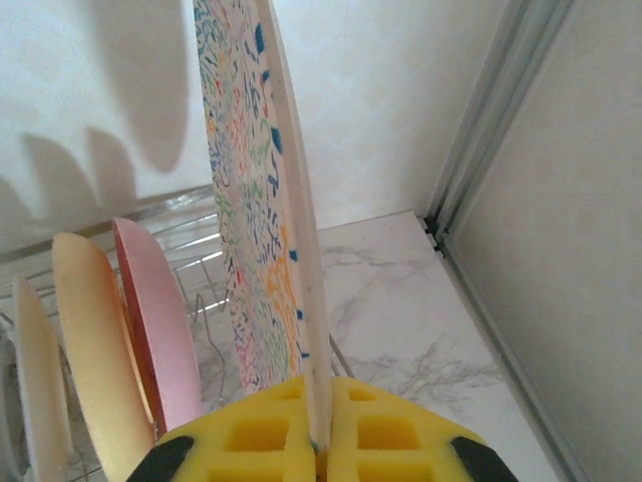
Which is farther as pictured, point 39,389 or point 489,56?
point 489,56

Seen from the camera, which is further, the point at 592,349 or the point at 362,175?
the point at 362,175

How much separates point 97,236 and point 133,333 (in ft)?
0.532

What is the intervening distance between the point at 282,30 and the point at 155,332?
0.765 feet

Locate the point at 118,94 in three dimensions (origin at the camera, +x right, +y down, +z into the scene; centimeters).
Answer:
(-15.4, -11.4, 29.9)

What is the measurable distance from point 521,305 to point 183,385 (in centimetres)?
38.1

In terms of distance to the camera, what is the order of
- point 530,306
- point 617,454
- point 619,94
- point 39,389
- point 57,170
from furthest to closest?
point 530,306
point 617,454
point 57,170
point 619,94
point 39,389

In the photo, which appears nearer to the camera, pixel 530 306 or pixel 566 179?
pixel 566 179

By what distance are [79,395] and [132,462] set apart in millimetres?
60

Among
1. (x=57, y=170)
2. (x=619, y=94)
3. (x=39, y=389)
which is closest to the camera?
(x=39, y=389)

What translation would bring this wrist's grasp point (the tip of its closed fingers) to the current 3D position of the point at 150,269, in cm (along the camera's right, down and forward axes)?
(-10.9, -2.0, 15.8)

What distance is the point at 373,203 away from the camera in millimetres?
507

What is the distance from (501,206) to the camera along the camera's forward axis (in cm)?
45.1

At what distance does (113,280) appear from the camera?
0.277m

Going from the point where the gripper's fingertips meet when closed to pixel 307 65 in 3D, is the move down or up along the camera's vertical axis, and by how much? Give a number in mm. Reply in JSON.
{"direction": "up", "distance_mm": 184}

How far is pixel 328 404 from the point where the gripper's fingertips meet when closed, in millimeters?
30

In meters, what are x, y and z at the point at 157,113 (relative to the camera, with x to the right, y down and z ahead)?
(-0.134, -0.107, 0.322)

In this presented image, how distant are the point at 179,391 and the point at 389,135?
1.037 ft

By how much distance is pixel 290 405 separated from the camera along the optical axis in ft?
0.246

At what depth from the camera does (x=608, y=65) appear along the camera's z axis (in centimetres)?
29.5

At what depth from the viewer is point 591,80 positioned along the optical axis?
0.310 metres

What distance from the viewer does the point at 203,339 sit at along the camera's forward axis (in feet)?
1.404

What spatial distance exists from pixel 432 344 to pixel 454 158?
8.55 inches

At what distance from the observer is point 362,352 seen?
426 mm

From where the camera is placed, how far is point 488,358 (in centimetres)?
42.7

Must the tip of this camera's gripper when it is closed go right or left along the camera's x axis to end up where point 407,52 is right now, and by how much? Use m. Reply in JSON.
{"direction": "right", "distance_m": 0.076}

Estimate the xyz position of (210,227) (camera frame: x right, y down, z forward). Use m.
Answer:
(-0.126, -0.019, 0.448)
